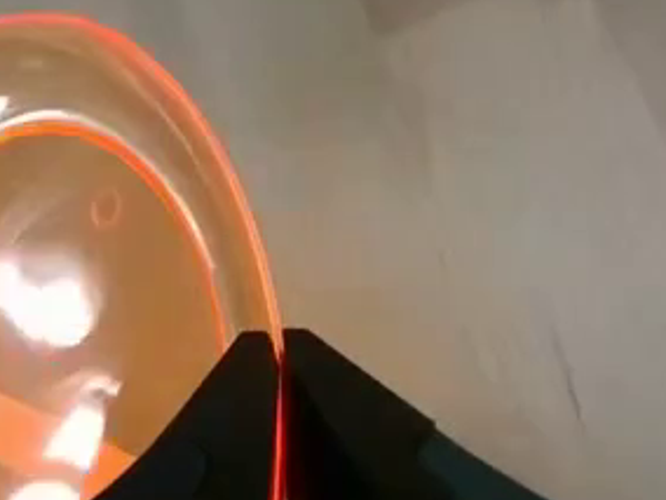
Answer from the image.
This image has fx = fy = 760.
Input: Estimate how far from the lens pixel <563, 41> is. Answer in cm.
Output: 18.3 centimetres.
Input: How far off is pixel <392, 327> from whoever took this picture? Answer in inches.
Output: 6.9 inches.
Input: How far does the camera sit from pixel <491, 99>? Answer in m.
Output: 0.183 metres.
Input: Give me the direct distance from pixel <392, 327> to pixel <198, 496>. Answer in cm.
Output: 11.7 centimetres.
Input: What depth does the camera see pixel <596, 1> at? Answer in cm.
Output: 18.3 centimetres.
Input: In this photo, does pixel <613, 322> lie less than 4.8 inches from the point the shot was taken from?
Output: No.
